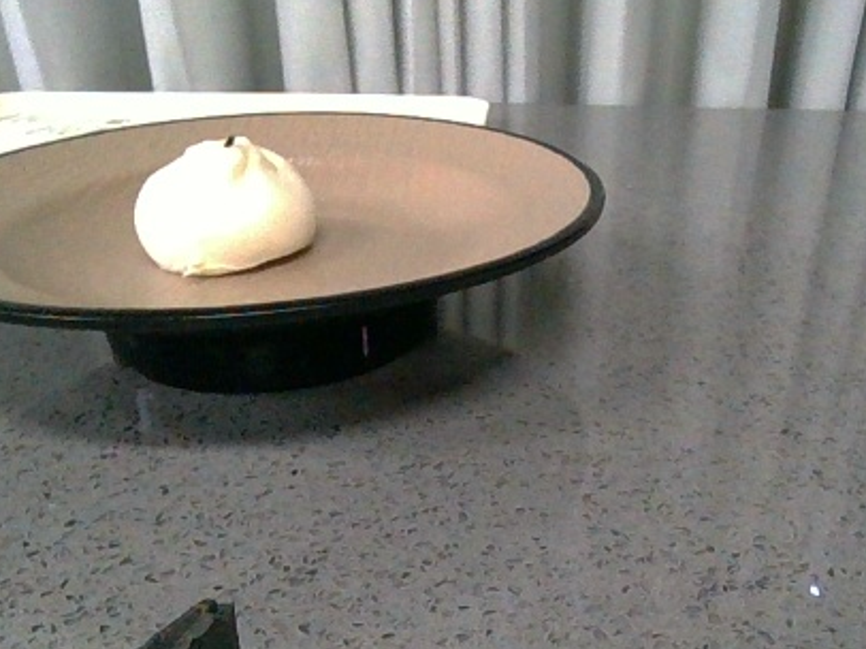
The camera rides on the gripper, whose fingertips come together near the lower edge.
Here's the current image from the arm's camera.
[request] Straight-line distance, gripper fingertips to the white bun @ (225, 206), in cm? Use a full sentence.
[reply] The gap between the jaw tips and the white bun @ (225, 206) is about 20.9 centimetres.
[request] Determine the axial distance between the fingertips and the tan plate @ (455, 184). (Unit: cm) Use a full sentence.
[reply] The tan plate @ (455, 184) lies ahead of the gripper tips, along the gripper axis, by 26.1 centimetres.
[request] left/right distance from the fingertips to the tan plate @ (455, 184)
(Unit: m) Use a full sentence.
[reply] The arm's lateral step to align the jaws with the tan plate @ (455, 184) is 0.025 metres to the left.
